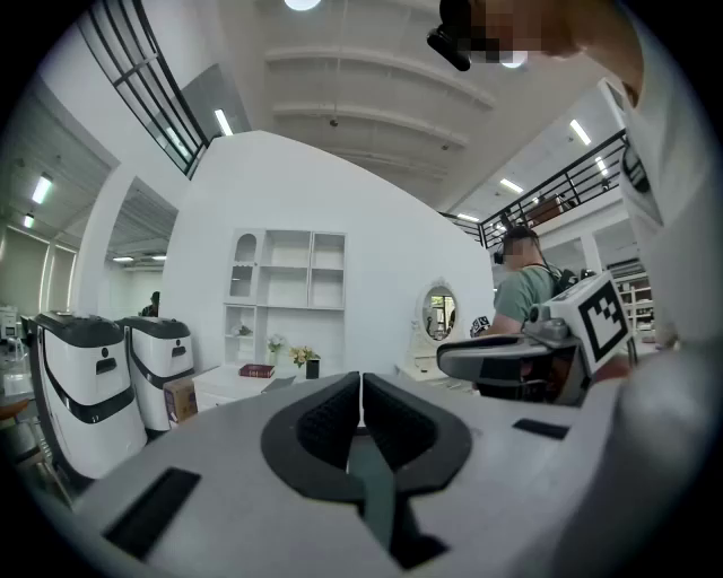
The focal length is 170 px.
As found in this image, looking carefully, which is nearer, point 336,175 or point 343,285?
point 343,285

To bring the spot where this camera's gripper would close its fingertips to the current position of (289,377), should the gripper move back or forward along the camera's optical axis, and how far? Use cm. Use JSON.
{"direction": "forward", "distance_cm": 97.1}

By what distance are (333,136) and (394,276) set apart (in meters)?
4.585

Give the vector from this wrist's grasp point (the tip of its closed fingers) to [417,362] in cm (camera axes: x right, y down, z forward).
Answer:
(51.4, 62.2, 132.9)

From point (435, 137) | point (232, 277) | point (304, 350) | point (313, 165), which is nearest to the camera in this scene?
point (304, 350)

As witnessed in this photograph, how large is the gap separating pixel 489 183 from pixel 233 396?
7.017 metres

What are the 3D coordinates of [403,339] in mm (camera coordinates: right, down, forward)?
(430, 496, 1613)

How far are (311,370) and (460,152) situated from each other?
6.502 m

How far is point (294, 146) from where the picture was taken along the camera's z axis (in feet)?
5.743

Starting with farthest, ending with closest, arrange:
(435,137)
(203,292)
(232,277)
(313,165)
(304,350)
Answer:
(435,137), (313,165), (203,292), (232,277), (304,350)

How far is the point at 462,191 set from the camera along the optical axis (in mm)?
4524

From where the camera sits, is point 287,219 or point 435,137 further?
point 435,137

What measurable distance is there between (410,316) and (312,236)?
1.192 meters

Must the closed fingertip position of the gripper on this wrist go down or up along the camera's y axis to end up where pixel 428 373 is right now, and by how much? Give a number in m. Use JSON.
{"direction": "down", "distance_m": 0.635}

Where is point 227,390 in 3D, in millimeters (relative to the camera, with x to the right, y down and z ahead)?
(-791, 606, 778)

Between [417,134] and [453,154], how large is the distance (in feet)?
4.498

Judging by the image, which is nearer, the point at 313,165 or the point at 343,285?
the point at 343,285

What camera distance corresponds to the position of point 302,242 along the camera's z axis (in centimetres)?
154.7

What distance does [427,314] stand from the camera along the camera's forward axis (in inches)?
66.79

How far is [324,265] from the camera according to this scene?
5.204ft

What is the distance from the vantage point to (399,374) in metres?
1.499

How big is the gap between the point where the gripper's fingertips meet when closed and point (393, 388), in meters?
0.029

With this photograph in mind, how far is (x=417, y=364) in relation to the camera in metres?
1.435

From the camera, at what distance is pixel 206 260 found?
4.600 feet

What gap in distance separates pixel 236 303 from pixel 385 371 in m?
1.444

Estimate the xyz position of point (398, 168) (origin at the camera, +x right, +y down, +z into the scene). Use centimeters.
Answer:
(119.8, -379.3, 465.1)

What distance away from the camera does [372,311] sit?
1.594 m
